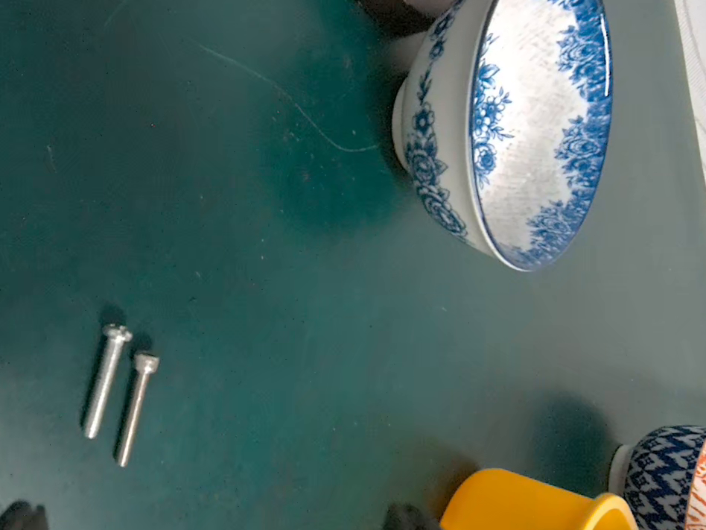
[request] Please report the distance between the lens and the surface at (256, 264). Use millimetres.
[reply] 184 mm
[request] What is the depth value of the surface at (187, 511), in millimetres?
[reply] 170 mm
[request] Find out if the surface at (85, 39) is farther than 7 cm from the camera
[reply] Yes
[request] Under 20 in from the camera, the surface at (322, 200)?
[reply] Yes
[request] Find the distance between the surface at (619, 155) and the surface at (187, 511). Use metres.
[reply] 0.400 m
